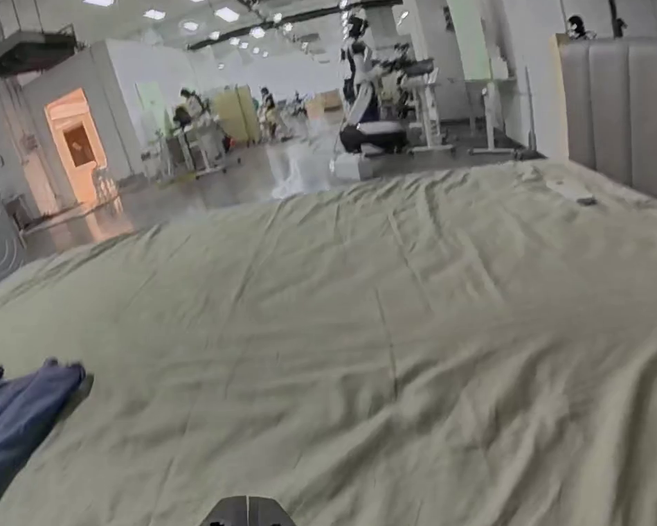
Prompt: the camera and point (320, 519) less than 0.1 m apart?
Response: No.

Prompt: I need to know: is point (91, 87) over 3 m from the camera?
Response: Yes.

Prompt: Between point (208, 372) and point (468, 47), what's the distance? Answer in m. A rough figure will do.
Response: About 4.4 m.

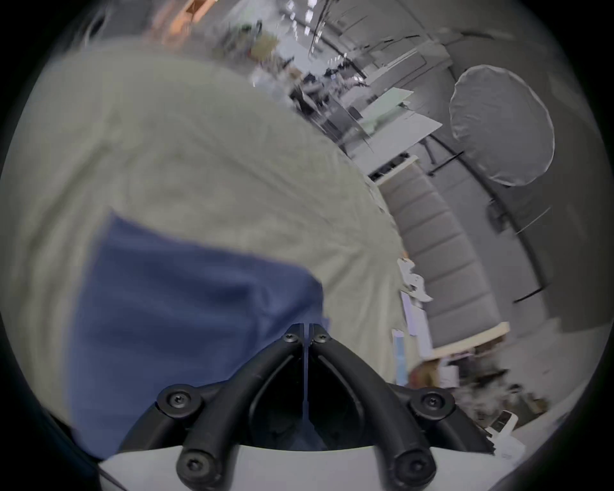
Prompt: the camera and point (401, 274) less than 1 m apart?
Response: Yes.

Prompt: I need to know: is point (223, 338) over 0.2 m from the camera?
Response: No.

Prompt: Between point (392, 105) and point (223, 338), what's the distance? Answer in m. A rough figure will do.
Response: About 4.5 m.

